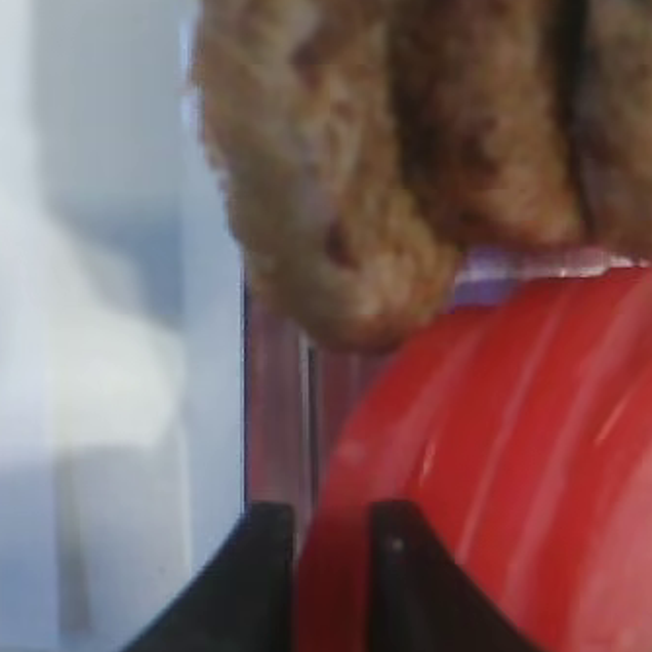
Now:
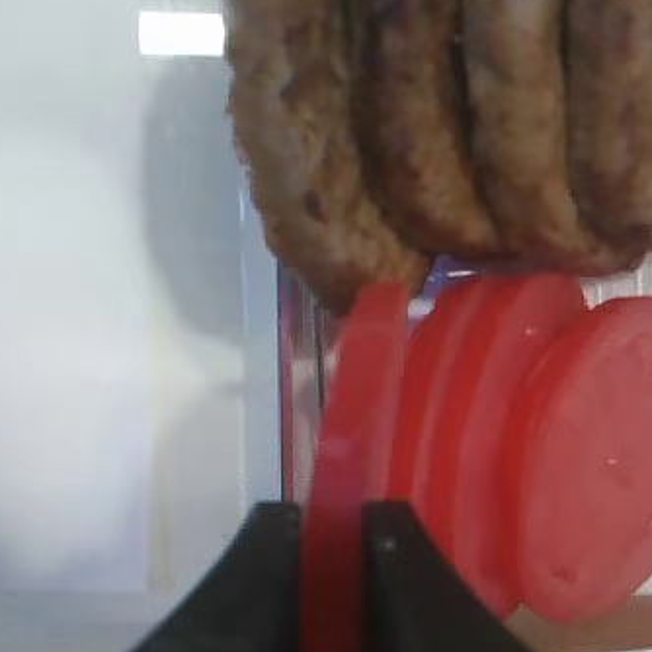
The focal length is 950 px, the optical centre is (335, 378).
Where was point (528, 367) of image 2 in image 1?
[604, 415]
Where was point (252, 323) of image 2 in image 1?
[201, 299]
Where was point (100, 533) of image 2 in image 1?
out of view
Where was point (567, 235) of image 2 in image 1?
out of view
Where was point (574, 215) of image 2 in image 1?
out of view
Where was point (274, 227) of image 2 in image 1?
[266, 271]
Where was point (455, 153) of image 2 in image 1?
[551, 122]
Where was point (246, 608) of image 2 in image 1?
on the gripper
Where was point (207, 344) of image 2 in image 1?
[137, 328]
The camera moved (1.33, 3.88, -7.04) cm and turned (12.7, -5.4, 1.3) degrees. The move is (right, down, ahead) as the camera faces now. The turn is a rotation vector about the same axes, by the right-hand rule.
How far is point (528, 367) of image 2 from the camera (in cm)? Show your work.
In image 1: (604, 415)
Lens distortion: small
With the camera's turn undone = (604, 415) rotated by (-12.7, 5.4, -1.3) degrees = (718, 629)
Parallax in y = 629 − 367 = 262 px
Pixels from centre = 629 − 378 = 251 px
Depth = (focal length × move down − pixels from centre × move ahead) / parallax = (950 × 3.88 − 251 × (-7.04)) / 262 = (3686 − (-1767.04)) / 262 = 5453.04 / 262 = 20.8 cm
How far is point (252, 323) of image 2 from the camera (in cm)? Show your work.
In image 1: (201, 299)
Lens distortion: small
With the camera's turn undone = (201, 299) rotated by (-12.7, 5.4, -1.3) degrees = (292, 513)
Parallax in y = 513 − 323 = 190 px
Pixels from centre = 513 − 378 = 135 px
Depth = (focal length × move down − pixels from centre × move ahead) / parallax = (950 × 3.88 − 135 × (-7.04)) / 190 = (3686 − (-950.4)) / 190 = 4636.4 / 190 = 24.4 cm
